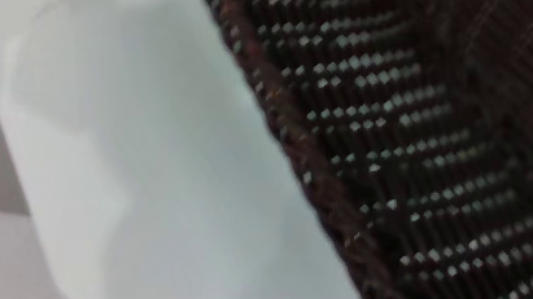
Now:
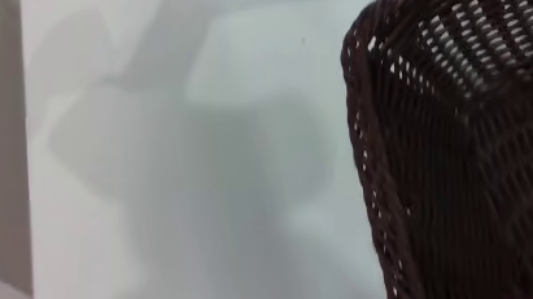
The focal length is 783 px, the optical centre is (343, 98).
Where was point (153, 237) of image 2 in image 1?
[132, 156]
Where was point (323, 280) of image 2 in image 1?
hidden
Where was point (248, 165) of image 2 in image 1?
[196, 49]
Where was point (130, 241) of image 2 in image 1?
[112, 167]
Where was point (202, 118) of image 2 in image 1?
[141, 16]
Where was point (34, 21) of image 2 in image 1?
out of view
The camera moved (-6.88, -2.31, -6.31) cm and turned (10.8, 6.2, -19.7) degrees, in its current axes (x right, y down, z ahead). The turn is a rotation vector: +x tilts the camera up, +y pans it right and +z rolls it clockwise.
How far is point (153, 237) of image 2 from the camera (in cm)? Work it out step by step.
Match in image 1: (132, 156)
Lens distortion: small
Corrected for the turn = (132, 156) rotated by (-10.8, -6.2, 19.7) degrees = (-1, 215)
Shift in x = -1 - 153 = -154 px
Pixels from centre = -1 - 343 = -344 px
Depth = (focal length * move right - pixels from centre * move ahead) / shift = (783 * (-6.88) - (-344) * (-6.31)) / (-154) = (-5387.04 - 2170.64) / (-154) = -7557.68 / (-154) = 49.1 cm
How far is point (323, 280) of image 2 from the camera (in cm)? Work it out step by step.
Match in image 1: hidden, so can't triangulate
Estimated depth ~ 42.9 cm
